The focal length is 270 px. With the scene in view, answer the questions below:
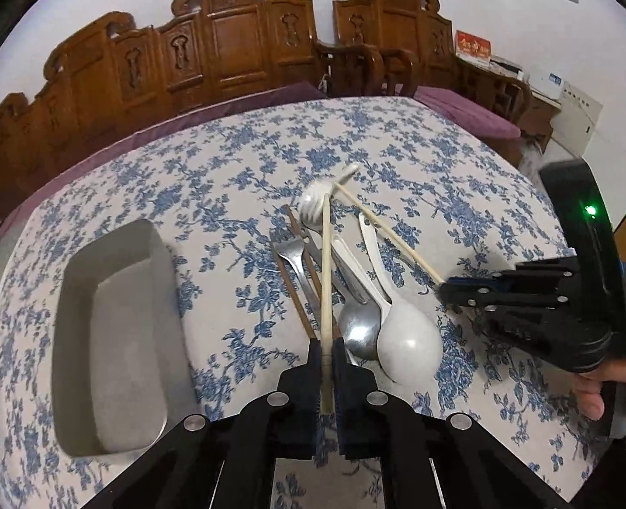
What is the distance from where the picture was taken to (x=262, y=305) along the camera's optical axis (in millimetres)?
223

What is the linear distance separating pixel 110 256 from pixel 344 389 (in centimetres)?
28.3

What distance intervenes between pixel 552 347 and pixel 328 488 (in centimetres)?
16.1

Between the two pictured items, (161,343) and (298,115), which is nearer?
(161,343)

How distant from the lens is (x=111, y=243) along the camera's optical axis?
226 mm

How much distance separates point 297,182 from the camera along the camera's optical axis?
0.336 m

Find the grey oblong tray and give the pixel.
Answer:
(76,288)

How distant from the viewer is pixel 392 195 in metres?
0.314

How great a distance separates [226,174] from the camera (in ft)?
1.181

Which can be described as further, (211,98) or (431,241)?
(211,98)

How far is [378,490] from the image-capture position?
12.3cm

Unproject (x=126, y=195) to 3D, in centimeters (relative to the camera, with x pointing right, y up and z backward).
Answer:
(-31.1, 10.6, -36.1)

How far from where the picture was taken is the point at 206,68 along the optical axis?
0.888 meters

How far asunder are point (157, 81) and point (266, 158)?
0.981 m

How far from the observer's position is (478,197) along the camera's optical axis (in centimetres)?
32.0

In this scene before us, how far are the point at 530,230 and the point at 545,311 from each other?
0.252 metres

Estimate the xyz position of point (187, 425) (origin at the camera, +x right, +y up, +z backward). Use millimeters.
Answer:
(-38, -49, -61)

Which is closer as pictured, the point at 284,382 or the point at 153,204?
the point at 284,382
